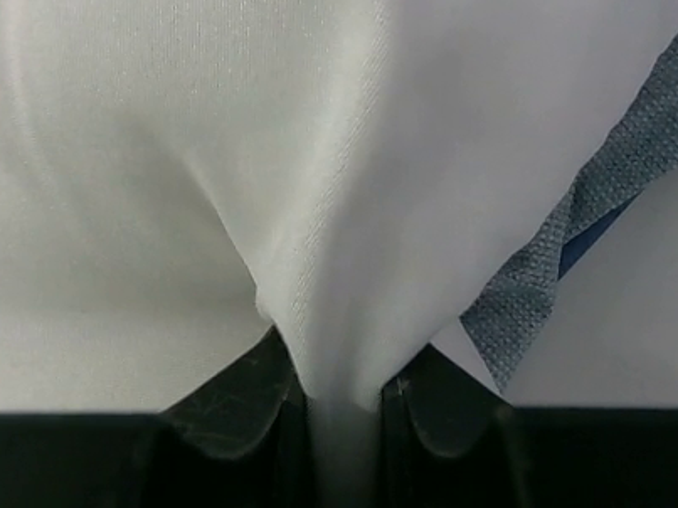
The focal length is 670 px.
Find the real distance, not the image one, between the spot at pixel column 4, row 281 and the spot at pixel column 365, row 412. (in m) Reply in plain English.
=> Approximately 0.181 m.
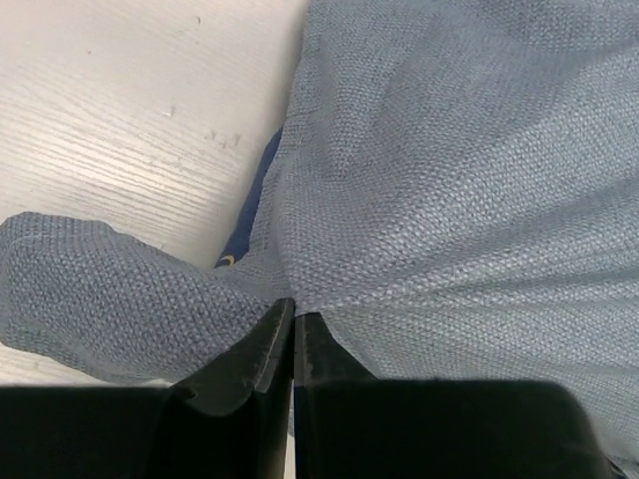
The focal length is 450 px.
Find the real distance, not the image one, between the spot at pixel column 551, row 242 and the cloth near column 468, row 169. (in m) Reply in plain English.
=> Approximately 0.039 m.
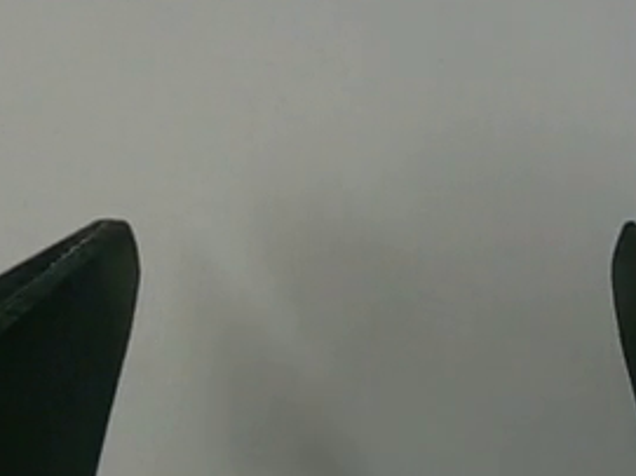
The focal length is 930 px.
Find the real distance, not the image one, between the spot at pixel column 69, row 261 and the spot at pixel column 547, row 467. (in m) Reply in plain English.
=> Approximately 0.308 m.
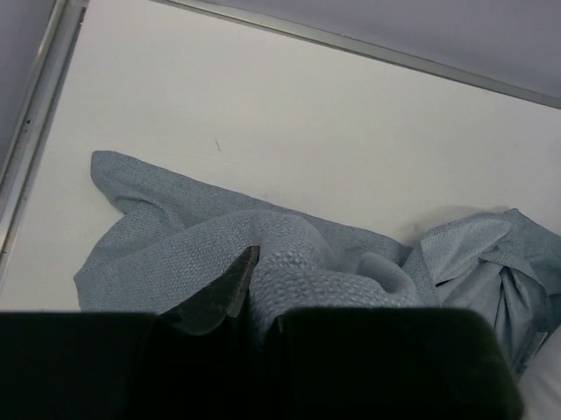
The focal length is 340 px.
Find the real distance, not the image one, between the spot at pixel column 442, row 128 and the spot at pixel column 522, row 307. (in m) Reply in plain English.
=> Approximately 0.268 m.
